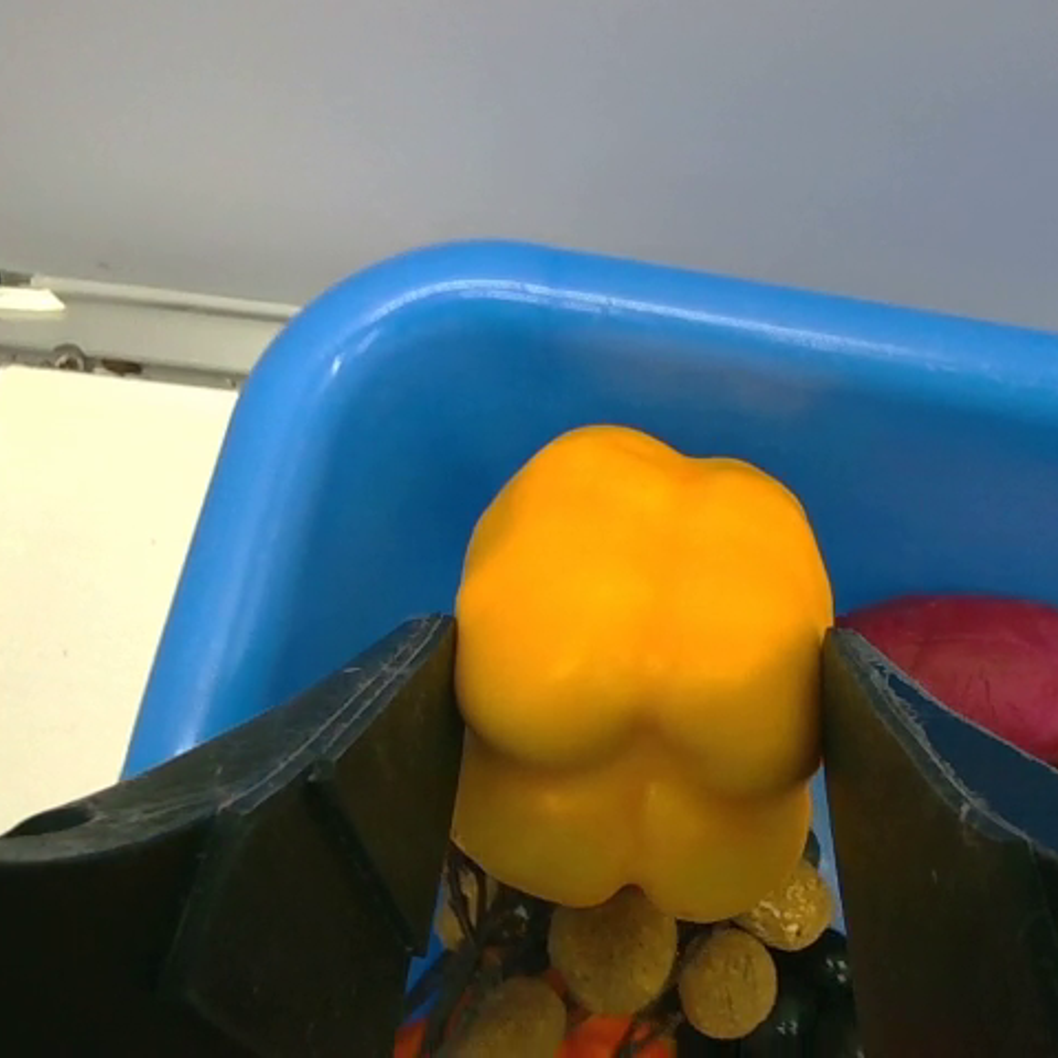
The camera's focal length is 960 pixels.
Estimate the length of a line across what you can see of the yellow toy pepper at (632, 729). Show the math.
True size ≈ 7.2 cm
Edge pixels: (618, 889), (660, 441)
Size in the image = √((660 − 618)² + (889 − 441)²) = 450 px
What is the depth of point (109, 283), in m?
0.313
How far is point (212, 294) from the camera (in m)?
0.314
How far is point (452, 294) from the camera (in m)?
0.164
